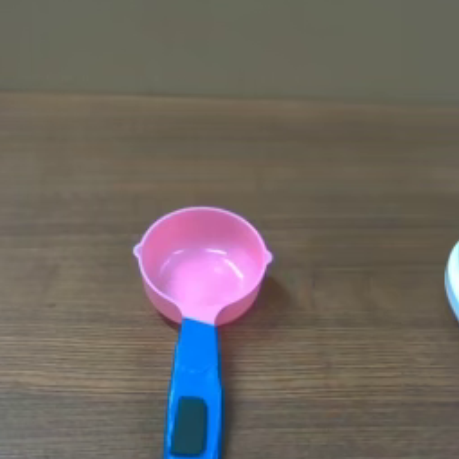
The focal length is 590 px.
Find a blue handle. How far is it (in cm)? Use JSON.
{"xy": [195, 387], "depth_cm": 27.4}
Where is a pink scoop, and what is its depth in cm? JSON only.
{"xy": [202, 252], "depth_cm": 36.9}
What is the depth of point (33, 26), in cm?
58.2
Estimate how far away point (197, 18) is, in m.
0.584
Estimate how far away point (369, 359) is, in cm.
32.0
